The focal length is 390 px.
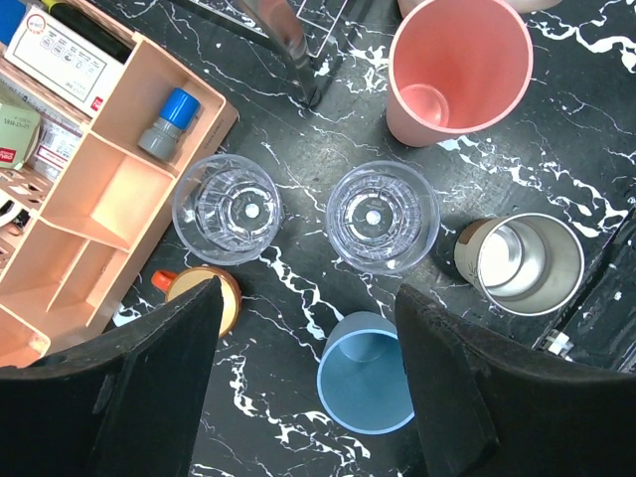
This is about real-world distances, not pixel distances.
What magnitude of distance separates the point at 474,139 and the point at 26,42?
41.5cm

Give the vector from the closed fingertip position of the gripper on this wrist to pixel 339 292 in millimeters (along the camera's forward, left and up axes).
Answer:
(231, -30, -31)

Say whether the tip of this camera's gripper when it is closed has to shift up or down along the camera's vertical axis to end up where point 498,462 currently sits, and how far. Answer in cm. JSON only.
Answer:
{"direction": "down", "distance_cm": 2.1}

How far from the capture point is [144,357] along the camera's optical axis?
0.270ft

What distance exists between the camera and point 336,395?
0.995 feet

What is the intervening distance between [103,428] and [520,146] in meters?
0.39

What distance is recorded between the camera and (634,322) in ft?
1.20

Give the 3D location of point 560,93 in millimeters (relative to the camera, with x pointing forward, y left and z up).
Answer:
(354, -231, 136)

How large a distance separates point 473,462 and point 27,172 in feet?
1.43

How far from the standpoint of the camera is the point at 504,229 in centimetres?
36.4

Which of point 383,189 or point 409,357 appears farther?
point 383,189

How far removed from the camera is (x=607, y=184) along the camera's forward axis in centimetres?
35.7

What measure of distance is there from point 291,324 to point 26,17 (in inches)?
14.48

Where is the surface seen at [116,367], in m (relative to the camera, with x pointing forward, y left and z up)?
(0.071, 0.036, -0.023)

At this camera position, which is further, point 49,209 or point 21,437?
point 49,209

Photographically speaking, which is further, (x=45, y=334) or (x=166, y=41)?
(x=166, y=41)

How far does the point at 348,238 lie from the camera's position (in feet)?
1.22

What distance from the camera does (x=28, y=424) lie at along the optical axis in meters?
0.05

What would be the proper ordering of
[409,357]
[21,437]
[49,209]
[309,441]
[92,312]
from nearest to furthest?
1. [21,437]
2. [409,357]
3. [49,209]
4. [92,312]
5. [309,441]

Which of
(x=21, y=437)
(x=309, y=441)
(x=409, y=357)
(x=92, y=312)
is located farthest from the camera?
(x=309, y=441)

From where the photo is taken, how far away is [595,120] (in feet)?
1.16

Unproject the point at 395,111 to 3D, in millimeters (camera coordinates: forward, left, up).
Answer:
(280, -61, 93)

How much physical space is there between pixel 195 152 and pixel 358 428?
0.26m

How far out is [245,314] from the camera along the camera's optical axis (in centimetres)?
38.9

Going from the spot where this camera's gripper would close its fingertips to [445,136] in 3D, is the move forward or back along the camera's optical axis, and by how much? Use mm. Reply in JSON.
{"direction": "forward", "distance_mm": 108}

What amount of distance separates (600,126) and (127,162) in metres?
0.44

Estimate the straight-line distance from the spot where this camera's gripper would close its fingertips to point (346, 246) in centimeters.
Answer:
20.0
